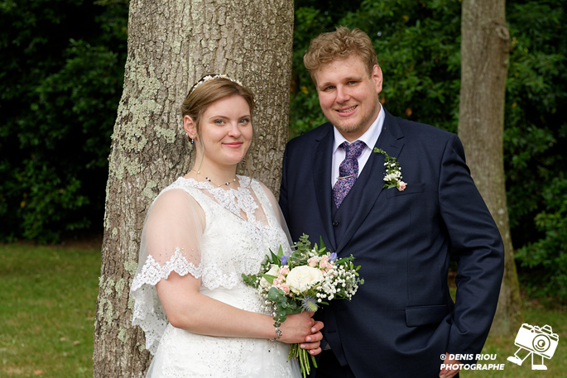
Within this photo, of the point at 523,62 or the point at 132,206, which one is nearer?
the point at 132,206

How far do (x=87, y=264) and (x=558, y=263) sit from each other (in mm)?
8940

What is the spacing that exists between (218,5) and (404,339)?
6.71ft

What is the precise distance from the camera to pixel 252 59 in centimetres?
306

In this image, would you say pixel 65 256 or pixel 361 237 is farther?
pixel 65 256

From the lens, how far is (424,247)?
266 cm

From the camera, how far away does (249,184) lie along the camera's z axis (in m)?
2.87

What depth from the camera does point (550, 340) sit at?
6.07 meters

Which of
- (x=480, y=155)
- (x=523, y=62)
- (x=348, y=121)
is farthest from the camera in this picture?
(x=523, y=62)

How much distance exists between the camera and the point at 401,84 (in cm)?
837

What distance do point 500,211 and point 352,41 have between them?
4.60 meters

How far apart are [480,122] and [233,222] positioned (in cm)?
502

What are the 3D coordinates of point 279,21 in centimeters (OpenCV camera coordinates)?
(-2, -100, 317)

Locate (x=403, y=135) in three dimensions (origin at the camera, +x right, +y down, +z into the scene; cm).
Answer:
(64, -29, 284)

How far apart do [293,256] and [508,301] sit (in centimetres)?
498

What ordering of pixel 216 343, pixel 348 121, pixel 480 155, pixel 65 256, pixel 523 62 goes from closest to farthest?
pixel 216 343, pixel 348 121, pixel 480 155, pixel 523 62, pixel 65 256

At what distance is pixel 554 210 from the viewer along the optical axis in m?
8.70

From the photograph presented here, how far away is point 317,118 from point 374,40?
1824 mm

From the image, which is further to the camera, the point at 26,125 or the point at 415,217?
the point at 26,125

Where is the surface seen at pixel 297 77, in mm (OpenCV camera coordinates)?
(277, -2197, 10422)

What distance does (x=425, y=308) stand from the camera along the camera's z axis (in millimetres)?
2635

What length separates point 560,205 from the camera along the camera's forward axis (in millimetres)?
8211

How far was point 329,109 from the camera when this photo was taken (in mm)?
2889
